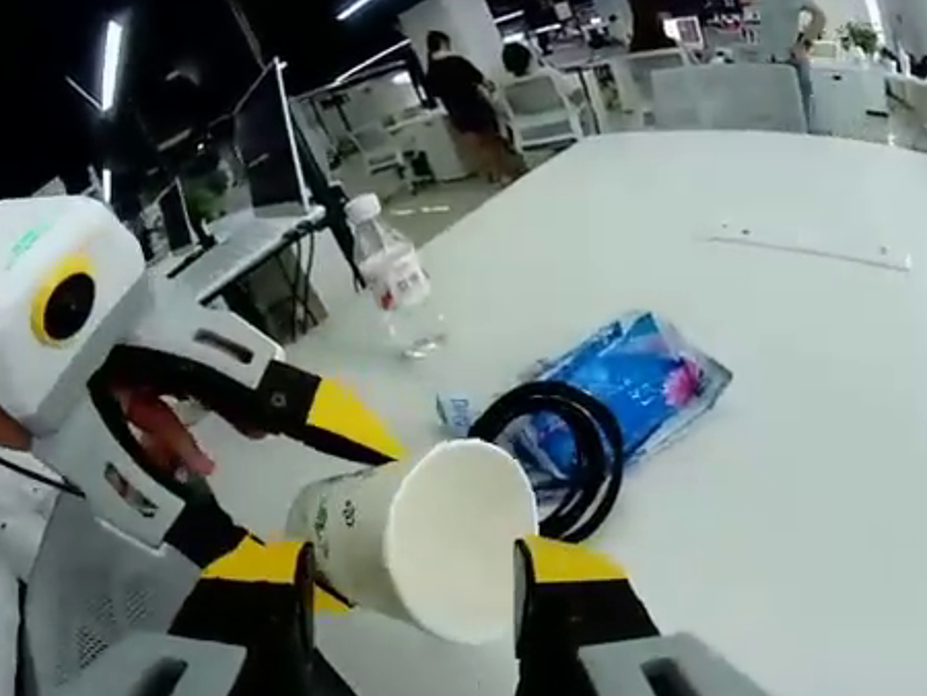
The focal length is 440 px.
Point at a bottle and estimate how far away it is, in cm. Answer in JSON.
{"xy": [388, 262], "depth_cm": 41.0}
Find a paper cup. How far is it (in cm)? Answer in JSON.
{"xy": [415, 534], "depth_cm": 11.3}
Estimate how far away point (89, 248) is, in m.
0.102
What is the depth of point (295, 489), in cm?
37.7
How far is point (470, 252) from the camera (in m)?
0.656
